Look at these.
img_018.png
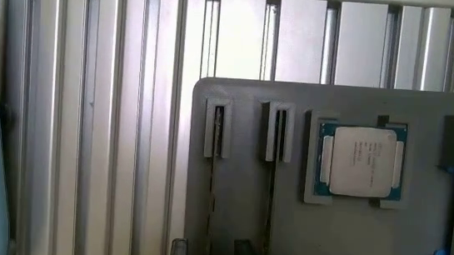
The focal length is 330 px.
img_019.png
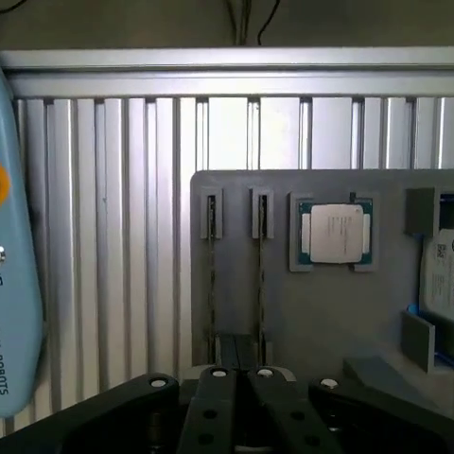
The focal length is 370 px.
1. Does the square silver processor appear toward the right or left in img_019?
Right
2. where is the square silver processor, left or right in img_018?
Right
